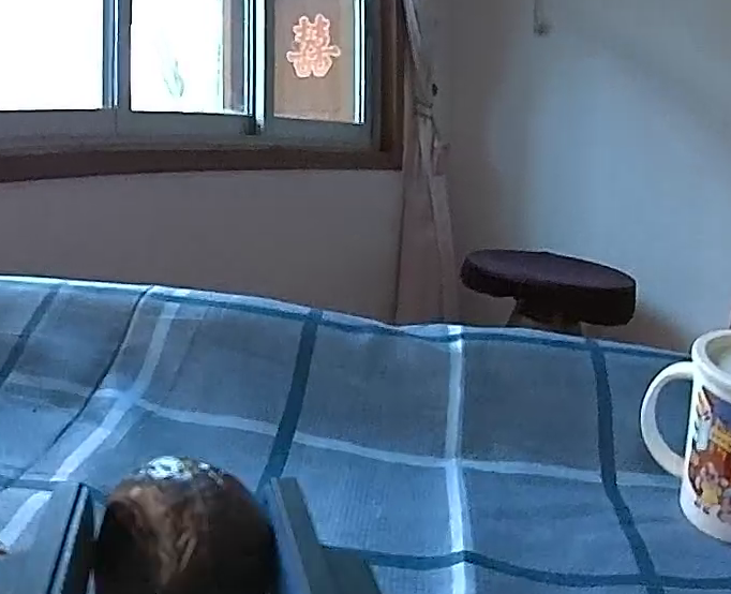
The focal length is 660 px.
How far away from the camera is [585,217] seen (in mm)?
2460

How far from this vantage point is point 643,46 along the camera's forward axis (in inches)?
86.31

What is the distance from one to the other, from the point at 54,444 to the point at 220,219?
148.8cm

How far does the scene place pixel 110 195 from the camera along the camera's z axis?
1458 millimetres

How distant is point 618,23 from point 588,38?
142 mm

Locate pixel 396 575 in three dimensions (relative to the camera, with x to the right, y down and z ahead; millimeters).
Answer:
(19, 121, 274)

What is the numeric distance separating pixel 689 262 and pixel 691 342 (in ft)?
0.96

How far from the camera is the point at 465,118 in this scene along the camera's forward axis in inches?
104.85

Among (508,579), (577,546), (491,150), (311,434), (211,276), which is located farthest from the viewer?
(491,150)

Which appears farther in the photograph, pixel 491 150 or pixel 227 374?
pixel 491 150

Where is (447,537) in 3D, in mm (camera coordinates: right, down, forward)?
(45, 114, 304)

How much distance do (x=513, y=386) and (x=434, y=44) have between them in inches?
88.99

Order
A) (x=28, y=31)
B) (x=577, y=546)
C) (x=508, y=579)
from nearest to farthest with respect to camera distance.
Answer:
(x=508, y=579) → (x=577, y=546) → (x=28, y=31)

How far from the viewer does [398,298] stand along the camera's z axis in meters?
2.64

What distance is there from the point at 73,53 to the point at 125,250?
515 mm

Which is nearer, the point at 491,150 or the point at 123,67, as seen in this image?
the point at 123,67

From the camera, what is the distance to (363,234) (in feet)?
7.85

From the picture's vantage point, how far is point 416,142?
2.50m

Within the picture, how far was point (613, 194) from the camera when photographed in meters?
2.38

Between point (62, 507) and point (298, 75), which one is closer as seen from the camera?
point (62, 507)

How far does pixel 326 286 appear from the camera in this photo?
2262 mm

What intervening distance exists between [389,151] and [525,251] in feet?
2.09

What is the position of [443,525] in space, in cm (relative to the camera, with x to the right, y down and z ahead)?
(4.3, 11.2, 31.5)
